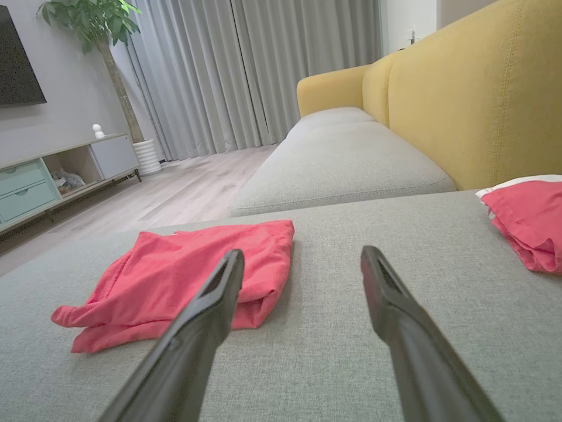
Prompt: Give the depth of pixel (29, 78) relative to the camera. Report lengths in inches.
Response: approx. 92.2 in

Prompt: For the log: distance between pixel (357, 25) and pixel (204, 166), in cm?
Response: approx. 226.0 cm

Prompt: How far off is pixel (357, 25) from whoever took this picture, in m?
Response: approx. 3.226 m

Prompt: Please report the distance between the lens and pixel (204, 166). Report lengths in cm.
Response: approx. 322.1 cm

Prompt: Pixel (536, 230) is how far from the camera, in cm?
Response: approx. 25.3 cm

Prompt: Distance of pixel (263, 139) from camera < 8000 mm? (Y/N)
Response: Y

